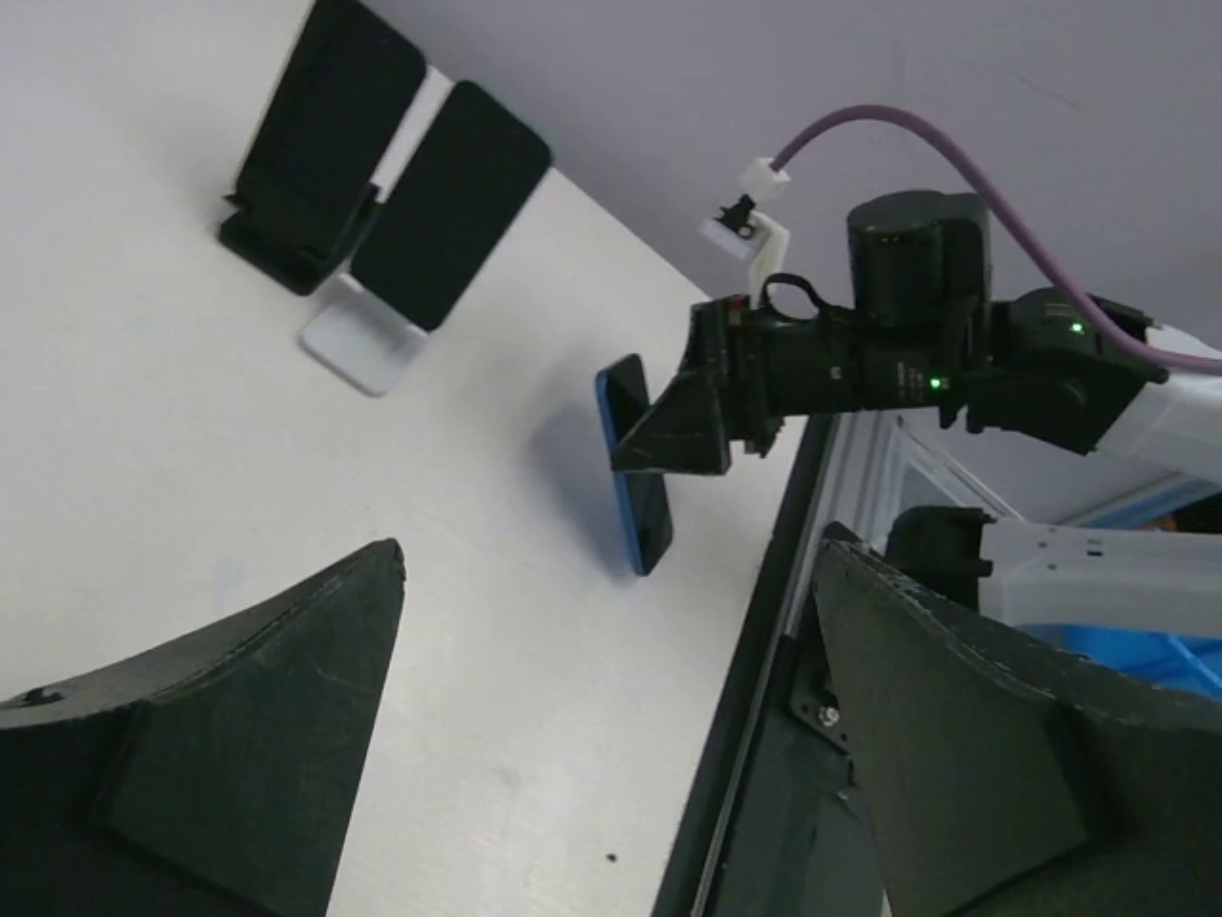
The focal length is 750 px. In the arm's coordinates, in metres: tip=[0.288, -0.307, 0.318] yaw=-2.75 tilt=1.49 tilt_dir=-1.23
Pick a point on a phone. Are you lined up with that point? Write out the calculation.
Phone: at (640, 488)
Spot straight below the gripper: (288, 796)
Gap right in the image ≈ 0.171 m
Gap up in the image ≈ 0.204 m
Image right, in the arm's axes = (cos(yaw), sin(yaw)) = (cos(-2.75), sin(-2.75)) = (-0.924, -0.382)
Image up, in the arm's axes = (-sin(yaw), cos(yaw)) = (0.382, -0.924)
Move = gap right × image right + gap up × image up = 0.171 × (-0.924, -0.382) + 0.204 × (0.382, -0.924) = (-0.080, -0.254) m
New position = tip + move = (0.288, -0.307) + (-0.080, -0.254) = (0.208, -0.561) m
Distance to move = √((-0.080)² + (-0.254)²) = 0.266 m
Lined up (within 0.02 m)? 0.266 ≥ 0.02, so no
